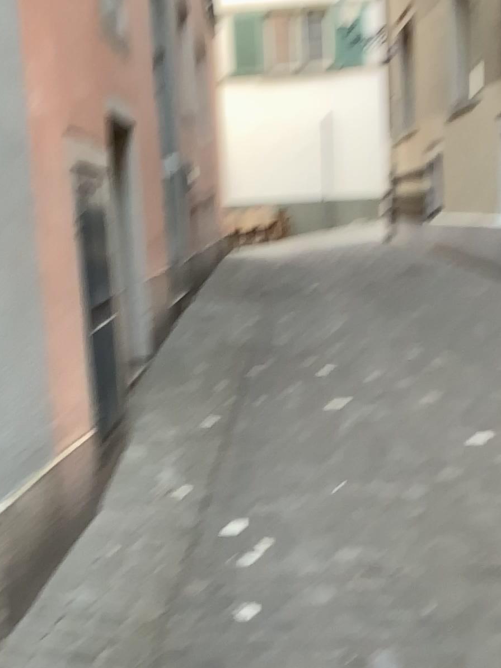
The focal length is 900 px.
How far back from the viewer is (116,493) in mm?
3776

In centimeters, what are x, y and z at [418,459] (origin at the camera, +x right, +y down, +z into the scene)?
(76, 57, 408)

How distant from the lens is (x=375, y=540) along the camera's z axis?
129 inches

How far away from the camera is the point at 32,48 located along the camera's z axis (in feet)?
9.84

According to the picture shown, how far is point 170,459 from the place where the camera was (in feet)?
13.9

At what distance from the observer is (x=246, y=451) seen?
4.36 metres

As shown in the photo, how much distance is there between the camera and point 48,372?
310cm

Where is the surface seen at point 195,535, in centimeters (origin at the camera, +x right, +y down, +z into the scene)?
(-21, 77, 341)

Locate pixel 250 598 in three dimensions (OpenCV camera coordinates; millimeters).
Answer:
(-1, 864, 2910)

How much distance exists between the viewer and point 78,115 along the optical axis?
374cm

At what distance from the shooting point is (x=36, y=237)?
9.93ft

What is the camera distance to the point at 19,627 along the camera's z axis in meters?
2.66
